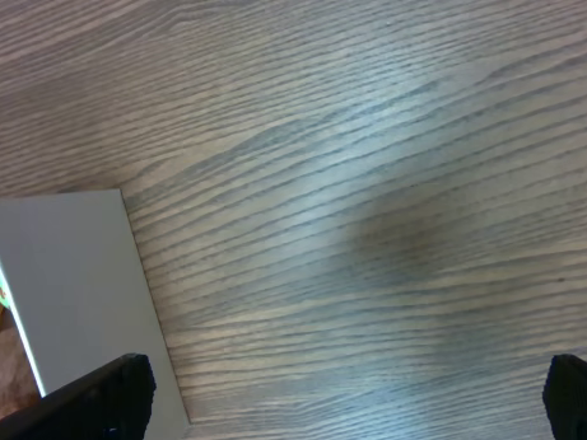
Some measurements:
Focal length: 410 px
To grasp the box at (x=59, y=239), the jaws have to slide left.
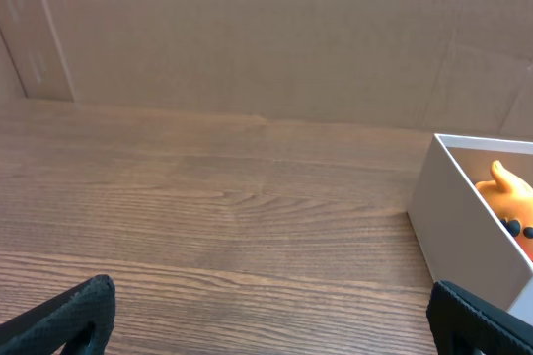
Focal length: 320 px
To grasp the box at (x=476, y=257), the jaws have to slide right.
